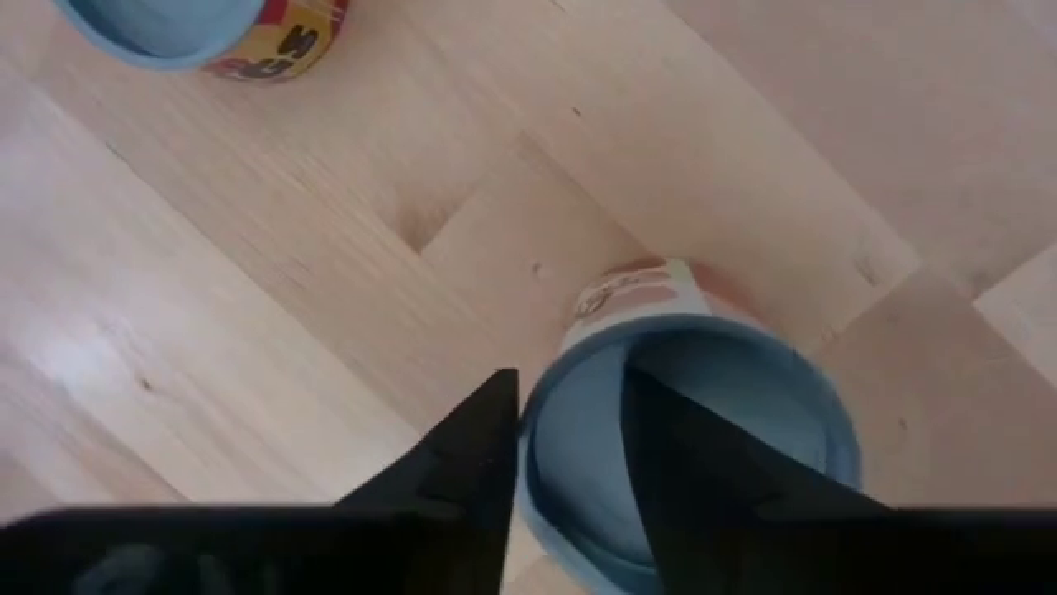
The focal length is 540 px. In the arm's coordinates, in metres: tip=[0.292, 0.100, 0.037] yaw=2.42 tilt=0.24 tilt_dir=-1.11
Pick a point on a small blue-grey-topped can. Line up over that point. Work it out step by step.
Small blue-grey-topped can: pixel (663, 306)
Spot straight below the gripper: (579, 388)
Gap right in the picture ≈ 0.015 m
Gap up in the picture ≈ 0.017 m
Picture right, in the arm's axes = (cos(yaw), sin(yaw)) = (cos(2.42), sin(2.42)) = (-0.751, 0.661)
Picture up, in the arm's axes = (-sin(yaw), cos(yaw)) = (-0.661, -0.751)
Move = gap right * picture right + gap up * picture up = 0.015 * (-0.751, 0.661) + 0.017 * (-0.661, -0.751) = (-0.023, -0.003) m
Target = tip + move = (0.292, 0.100) + (-0.023, -0.003) = (0.269, 0.097) m
Length of the move = sqrt((-0.023)^2 + (-0.003)^2) = 0.023 m
Already lined up (within 0.02 m)? 0.023 >= 0.02, so no
